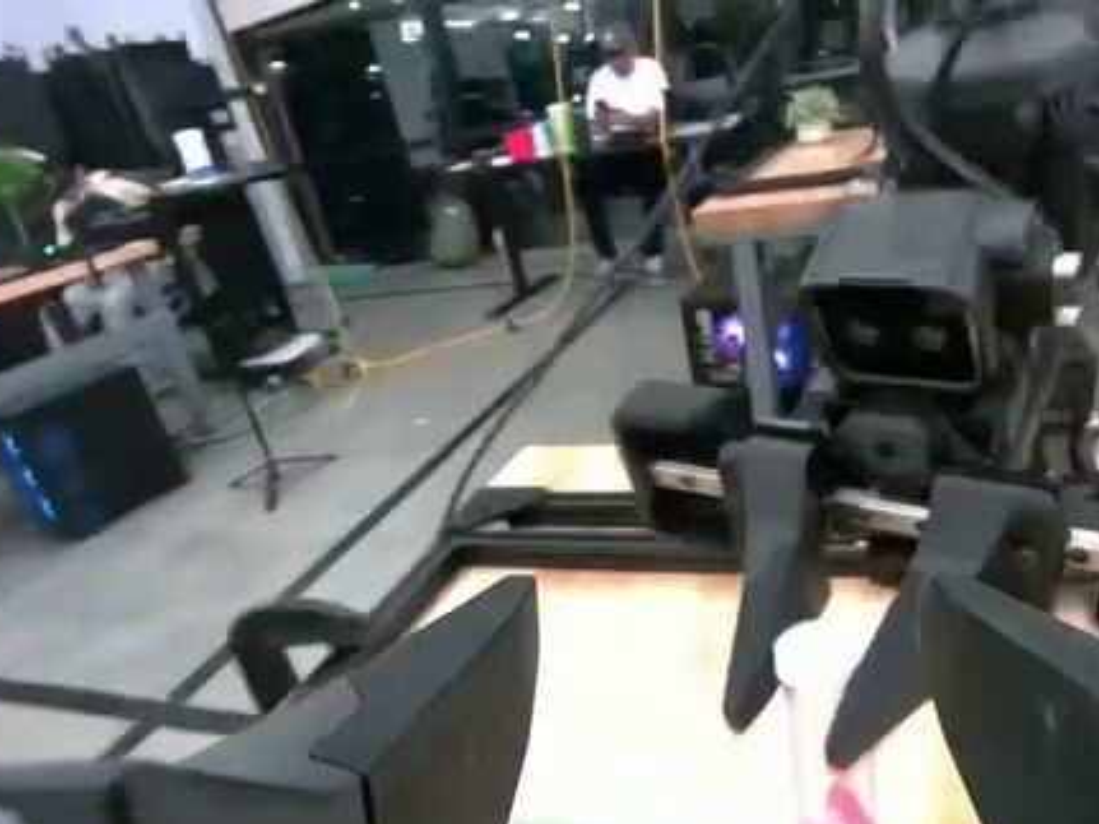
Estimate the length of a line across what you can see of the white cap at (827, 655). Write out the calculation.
Physical span ~ 2.1 cm
Opposite edges: (773, 655), (863, 655)
Span in pixels = 863 - 773 = 90 px
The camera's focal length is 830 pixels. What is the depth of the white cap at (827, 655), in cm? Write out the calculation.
Distance = focal length * physical span / span in pixels = 830 * 2.1 / 90 = 19.4 cm
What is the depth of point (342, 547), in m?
2.361
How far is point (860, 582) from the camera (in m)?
0.484
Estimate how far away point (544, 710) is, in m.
0.446
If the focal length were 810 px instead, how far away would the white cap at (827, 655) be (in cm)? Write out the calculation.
Distance = focal length * physical span / span in pixels = 810 * 2.1 / 90 = 18.9 cm
